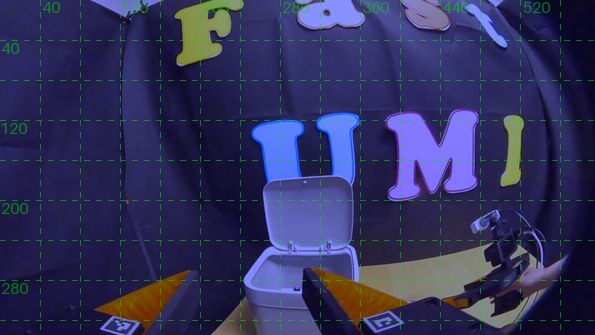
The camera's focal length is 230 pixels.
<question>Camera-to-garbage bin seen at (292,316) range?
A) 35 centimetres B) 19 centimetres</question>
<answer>A</answer>
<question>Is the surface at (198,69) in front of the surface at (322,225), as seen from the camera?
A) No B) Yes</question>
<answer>A</answer>
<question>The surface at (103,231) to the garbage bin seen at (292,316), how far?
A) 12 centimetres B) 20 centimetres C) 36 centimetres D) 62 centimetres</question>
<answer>D</answer>
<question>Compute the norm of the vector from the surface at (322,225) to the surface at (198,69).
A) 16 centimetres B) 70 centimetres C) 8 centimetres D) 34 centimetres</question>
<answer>B</answer>
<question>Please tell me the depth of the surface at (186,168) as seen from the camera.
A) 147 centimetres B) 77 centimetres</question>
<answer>B</answer>
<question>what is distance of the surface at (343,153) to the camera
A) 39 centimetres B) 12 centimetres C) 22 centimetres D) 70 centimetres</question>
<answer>D</answer>
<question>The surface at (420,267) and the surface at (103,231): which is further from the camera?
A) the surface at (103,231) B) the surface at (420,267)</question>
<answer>B</answer>
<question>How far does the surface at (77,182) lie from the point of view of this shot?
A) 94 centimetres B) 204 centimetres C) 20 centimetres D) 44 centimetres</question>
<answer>D</answer>
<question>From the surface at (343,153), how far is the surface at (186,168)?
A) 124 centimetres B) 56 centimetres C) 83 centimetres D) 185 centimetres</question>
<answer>B</answer>
